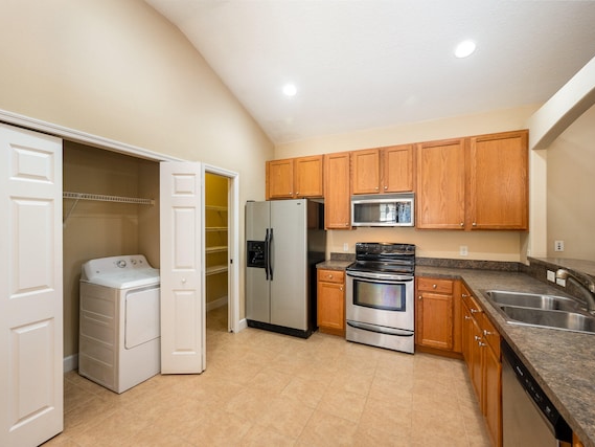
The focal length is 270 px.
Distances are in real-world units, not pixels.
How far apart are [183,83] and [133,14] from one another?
26.3 inches

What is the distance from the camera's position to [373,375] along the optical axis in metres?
2.67

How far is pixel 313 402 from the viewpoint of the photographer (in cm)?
225

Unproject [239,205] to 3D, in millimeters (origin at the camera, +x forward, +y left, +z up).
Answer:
(3681, 809, 249)

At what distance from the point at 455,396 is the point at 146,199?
3.86 metres

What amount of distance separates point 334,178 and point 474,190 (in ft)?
5.45

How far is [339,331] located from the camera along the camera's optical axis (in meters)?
3.55

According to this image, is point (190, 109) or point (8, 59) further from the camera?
point (190, 109)

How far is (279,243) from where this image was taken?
3595 mm

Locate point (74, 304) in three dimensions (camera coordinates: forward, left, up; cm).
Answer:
(278, 240, -86)

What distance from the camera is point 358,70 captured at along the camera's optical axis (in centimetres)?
302

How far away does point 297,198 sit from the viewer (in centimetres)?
407

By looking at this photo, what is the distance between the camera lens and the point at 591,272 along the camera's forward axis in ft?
6.58

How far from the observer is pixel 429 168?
328 centimetres

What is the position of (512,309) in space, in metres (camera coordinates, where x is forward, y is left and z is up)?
(1.99, -1.56, -0.62)

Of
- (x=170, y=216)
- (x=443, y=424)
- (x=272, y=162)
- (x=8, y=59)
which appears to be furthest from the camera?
(x=272, y=162)

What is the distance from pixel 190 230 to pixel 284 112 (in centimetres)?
223

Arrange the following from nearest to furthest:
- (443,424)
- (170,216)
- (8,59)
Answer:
1. (8,59)
2. (443,424)
3. (170,216)

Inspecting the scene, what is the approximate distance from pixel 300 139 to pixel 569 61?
3072mm

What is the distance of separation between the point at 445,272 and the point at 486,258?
689 millimetres

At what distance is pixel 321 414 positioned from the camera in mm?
2118

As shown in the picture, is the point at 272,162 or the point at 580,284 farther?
the point at 272,162
